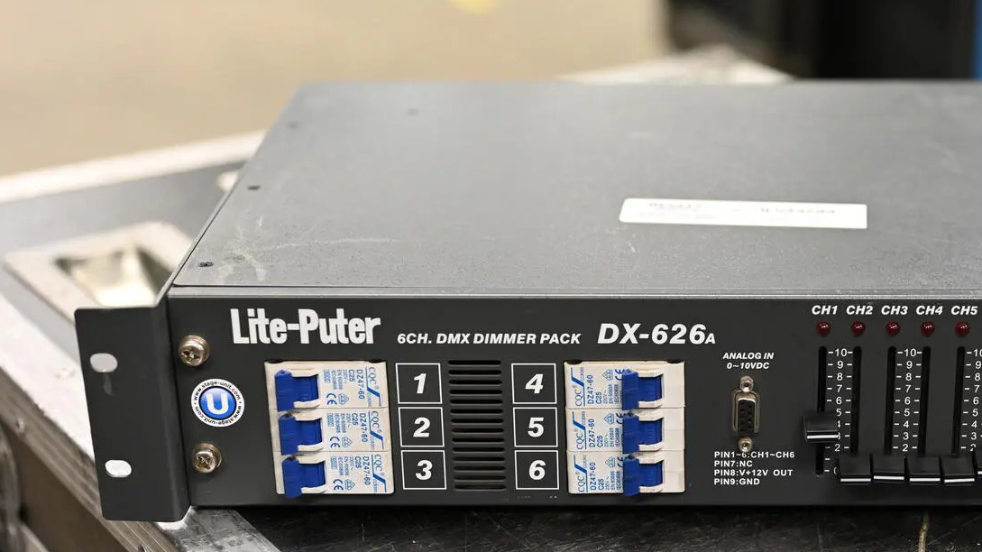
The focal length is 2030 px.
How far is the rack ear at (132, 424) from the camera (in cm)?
76.2
